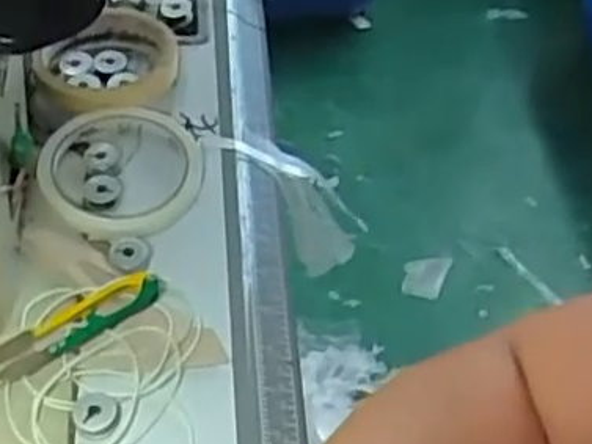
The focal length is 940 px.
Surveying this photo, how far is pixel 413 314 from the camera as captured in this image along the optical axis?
139.4 cm

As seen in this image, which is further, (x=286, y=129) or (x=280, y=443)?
(x=286, y=129)

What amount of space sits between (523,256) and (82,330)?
3.473ft

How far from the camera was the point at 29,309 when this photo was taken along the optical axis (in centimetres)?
48.8

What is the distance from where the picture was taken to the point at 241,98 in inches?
23.74

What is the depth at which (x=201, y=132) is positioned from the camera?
1.910 feet

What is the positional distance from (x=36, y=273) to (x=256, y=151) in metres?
0.158

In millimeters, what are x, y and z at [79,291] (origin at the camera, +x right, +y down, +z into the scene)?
(-116, 37, 501)

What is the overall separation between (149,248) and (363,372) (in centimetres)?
84.2

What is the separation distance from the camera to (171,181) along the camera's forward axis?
1.805ft

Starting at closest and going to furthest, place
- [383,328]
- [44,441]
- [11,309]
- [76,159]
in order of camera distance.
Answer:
[44,441], [11,309], [76,159], [383,328]

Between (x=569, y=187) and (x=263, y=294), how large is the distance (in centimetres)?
106.3

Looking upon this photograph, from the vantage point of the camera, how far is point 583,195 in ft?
4.853

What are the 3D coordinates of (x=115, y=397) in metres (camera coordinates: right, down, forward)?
(-0.090, 0.088, 0.465)

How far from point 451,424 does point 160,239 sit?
0.227 meters

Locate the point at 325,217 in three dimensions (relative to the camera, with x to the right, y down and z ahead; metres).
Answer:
(0.020, -0.003, 0.634)

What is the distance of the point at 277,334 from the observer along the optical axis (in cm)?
51.3

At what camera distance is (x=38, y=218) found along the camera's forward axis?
1.733 ft

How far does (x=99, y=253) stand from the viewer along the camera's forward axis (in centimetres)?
51.3

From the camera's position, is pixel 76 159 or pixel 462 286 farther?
pixel 462 286

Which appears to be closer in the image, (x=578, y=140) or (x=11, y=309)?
(x=11, y=309)

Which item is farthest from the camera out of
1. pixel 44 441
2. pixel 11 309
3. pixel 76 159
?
pixel 76 159

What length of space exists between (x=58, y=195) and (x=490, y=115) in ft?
3.835
